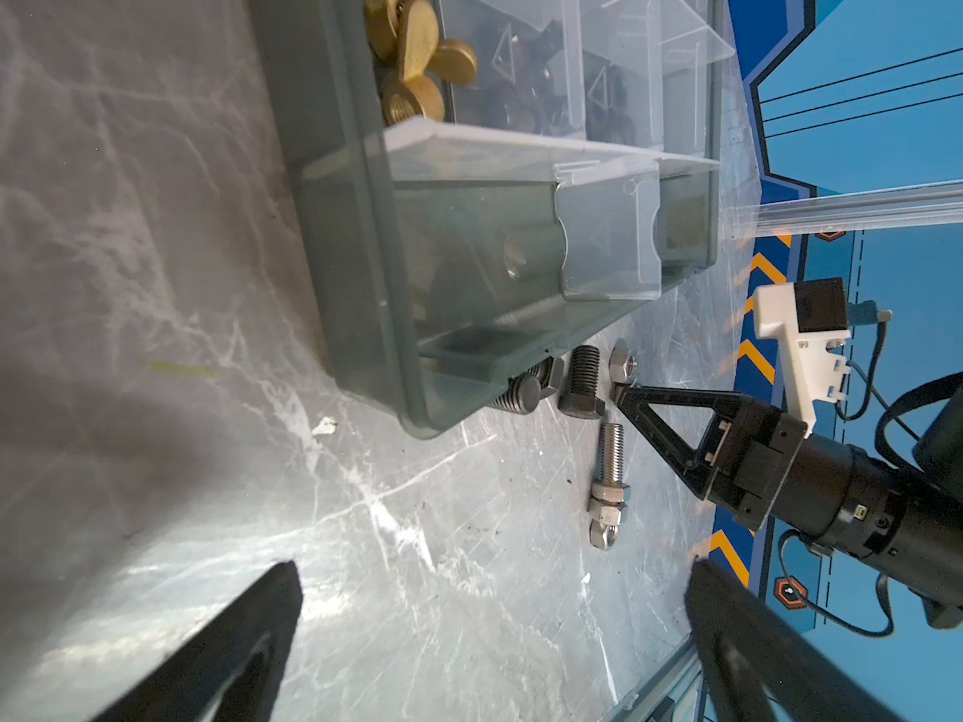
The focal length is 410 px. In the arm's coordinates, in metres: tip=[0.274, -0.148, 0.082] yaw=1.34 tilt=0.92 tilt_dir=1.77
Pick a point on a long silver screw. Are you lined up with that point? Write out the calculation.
Long silver screw: pixel (608, 468)
Spot straight below the gripper: (332, 496)
Offset right in the picture ~ 0.197 m
Offset up in the picture ~ -0.049 m, after correcting for the viewing angle (in raw pixels, the point is above the landing spot)
Picture right, in the arm's axes = (cos(yaw), sin(yaw)) = (cos(1.34), sin(1.34)) = (0.229, 0.973)
Picture up, in the arm's axes = (-sin(yaw), cos(yaw)) = (-0.973, 0.229)
Move = offset right * picture right + offset up * picture up = 0.197 * (0.229, 0.973) + (-0.049) * (-0.973, 0.229) = (0.093, 0.180) m
New position = tip + move = (0.274, -0.148) + (0.093, 0.180) = (0.367, 0.032) m
Distance to move = sqrt(0.093**2 + 0.180**2) = 0.203 m
Lined up (within 0.02 m)? 0.203 >= 0.02, so no
